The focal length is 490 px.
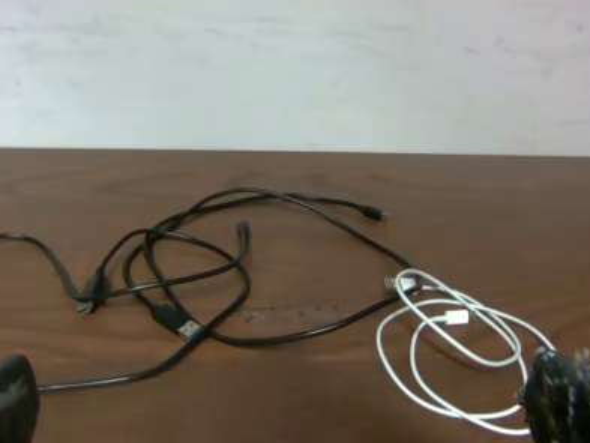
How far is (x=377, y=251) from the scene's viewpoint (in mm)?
433

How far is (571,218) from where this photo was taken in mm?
502

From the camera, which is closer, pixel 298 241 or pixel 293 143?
pixel 298 241

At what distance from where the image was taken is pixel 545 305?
38.0 cm

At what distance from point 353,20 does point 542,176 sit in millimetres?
286

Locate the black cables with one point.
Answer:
(164,287)

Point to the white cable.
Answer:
(455, 356)

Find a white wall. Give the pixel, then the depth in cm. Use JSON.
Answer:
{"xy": [245, 53], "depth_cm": 55.5}

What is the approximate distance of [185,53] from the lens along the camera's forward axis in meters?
0.550

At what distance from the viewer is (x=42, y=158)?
563 mm

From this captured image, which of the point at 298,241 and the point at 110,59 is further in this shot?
the point at 110,59

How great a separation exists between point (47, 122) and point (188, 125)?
0.560ft

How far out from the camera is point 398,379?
30.7cm

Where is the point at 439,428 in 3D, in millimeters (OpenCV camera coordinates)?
(82, 118, 279)

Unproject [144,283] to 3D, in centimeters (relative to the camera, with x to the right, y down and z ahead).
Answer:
(-11.9, 4.9, 37.9)

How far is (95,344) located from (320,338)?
0.501ft

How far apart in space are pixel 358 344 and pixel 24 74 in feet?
1.591

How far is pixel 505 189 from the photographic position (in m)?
0.549

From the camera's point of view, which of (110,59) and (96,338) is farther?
(110,59)

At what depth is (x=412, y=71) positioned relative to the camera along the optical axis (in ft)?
1.904
